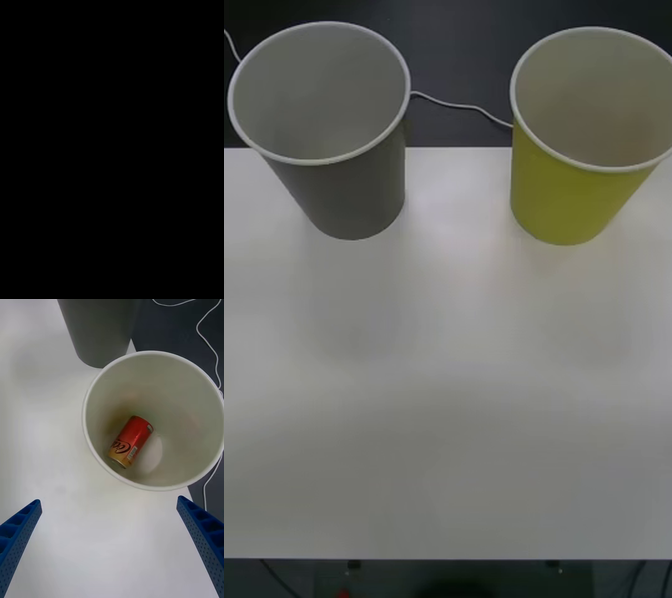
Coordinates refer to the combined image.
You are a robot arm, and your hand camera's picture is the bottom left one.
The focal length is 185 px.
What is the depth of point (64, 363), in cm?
54.0
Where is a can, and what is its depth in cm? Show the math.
Location: (131, 447)
Edge pixels: (116, 461), (144, 419)
Size in pixels = √((144 - 116)² + (461 - 419)²) = 50 px
True size ≈ 12.2 cm
Distance = focal length · true size / size in pixels = 185 · 12.2 / 50 = 45.1 cm
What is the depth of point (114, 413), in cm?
42.5
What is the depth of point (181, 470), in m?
0.31
